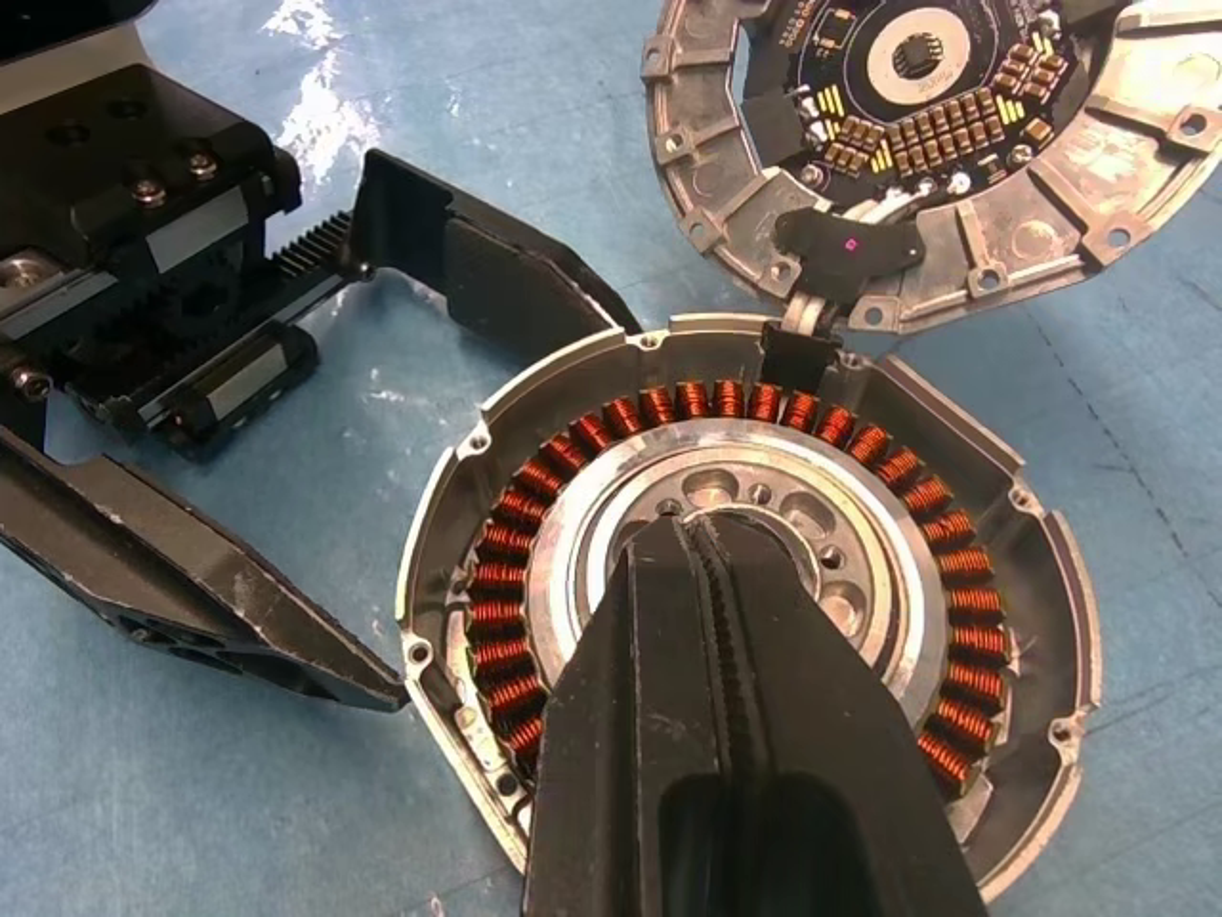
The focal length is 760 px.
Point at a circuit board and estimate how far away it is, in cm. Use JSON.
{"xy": [909, 94], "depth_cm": 11.4}
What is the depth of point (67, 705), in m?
0.137
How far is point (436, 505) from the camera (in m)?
0.118
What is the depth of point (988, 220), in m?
0.107
